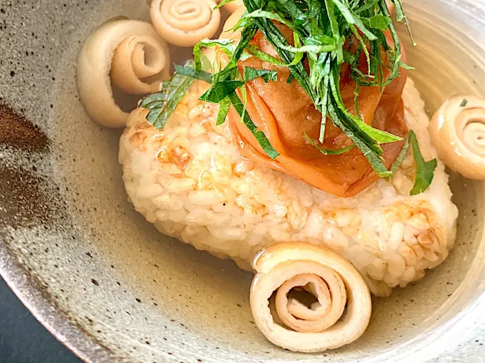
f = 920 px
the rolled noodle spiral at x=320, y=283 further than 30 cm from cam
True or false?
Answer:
False.
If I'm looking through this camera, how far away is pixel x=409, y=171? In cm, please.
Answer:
I'd say 17.9 cm.
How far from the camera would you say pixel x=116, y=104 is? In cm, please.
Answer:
Depth: 18.5 cm.
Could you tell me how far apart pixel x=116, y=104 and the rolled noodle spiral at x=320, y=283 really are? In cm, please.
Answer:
5.4 cm or so.
